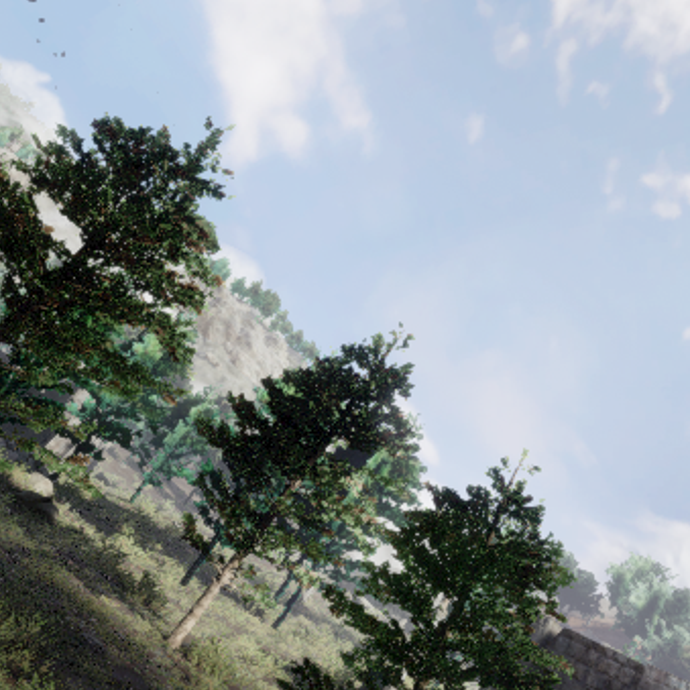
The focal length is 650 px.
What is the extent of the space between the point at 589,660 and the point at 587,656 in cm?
14

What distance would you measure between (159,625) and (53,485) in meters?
14.3

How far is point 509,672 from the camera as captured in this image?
36.3ft

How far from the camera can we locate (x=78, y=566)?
72.6 ft

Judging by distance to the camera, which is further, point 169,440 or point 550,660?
point 169,440

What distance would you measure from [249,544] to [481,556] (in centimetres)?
971

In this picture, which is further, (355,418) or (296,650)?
(296,650)

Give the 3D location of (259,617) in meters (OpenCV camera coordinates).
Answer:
(-3.69, 12.30, 31.05)

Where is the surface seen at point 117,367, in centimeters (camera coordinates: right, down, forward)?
(-480, 43, 1448)

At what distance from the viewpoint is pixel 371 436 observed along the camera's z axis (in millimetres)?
20768

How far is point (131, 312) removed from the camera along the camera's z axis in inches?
492

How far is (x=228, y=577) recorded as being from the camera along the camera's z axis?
20474 millimetres

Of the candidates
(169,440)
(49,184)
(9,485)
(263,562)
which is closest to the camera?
(49,184)

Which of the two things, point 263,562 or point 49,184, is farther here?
point 263,562

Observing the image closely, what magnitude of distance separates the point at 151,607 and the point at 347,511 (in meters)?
7.50

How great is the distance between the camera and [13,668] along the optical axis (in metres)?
12.5

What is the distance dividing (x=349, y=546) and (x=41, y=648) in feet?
64.8

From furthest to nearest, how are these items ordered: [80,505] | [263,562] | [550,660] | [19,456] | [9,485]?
[263,562] > [19,456] > [80,505] > [9,485] > [550,660]

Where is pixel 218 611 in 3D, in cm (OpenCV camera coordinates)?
(-477, 1034, 2685)

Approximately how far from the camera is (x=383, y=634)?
10877 millimetres

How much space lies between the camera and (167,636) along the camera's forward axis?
66.4ft

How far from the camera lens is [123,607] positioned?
20.6m

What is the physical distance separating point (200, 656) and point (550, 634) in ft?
35.3
